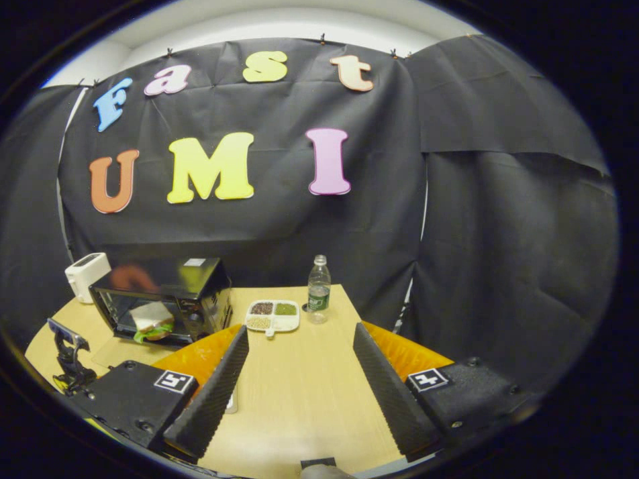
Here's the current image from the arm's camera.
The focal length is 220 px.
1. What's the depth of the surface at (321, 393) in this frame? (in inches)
approximately 12.5 in
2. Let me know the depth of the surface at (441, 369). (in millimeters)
approximately 70 mm
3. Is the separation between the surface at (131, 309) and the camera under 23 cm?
no
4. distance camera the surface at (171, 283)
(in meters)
approximately 0.379 m
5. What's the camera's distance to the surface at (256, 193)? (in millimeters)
approximately 728 mm
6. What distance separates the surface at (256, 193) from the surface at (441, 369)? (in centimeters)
approximately 75.9 cm
